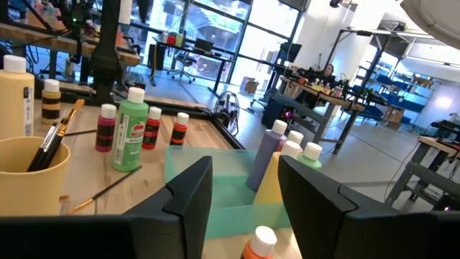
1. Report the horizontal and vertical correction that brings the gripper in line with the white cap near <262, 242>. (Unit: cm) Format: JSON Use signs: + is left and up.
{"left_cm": -2.7, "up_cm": -15.5}
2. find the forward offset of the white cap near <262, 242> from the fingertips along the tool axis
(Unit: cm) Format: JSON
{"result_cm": 10.2}
